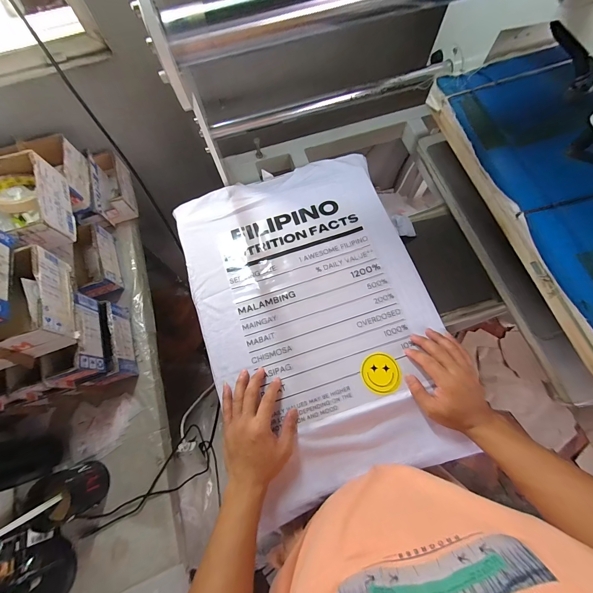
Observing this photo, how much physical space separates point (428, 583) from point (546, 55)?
779mm

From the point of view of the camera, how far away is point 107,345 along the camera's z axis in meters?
0.564

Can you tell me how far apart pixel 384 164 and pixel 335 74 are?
0.578 metres

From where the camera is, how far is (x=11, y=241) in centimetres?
46.0

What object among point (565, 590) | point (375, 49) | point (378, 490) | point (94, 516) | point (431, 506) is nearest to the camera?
point (565, 590)

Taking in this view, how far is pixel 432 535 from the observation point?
0.252m

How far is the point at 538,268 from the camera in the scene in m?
0.428

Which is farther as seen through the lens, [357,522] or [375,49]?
[375,49]

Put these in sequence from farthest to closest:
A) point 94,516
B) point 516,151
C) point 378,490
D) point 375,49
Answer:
point 375,49 → point 94,516 → point 516,151 → point 378,490

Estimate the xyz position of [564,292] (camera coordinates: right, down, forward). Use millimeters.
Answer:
(377, -6, 402)

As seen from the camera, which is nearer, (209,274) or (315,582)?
(315,582)

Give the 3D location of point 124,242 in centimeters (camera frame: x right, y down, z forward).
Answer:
(-44.1, -13.9, 73.5)

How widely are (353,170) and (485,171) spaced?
0.786 ft

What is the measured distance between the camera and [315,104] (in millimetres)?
655

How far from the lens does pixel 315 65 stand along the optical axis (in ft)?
2.470

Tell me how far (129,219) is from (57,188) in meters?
0.184

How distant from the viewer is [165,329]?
4.682 feet

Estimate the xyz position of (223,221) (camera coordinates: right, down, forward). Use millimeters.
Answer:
(-149, -154, 587)

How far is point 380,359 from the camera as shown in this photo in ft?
1.594

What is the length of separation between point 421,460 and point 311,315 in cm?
28.8

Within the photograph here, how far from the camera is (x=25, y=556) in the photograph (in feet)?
1.635

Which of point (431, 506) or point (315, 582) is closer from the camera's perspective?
point (315, 582)

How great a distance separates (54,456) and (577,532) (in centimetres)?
85.9
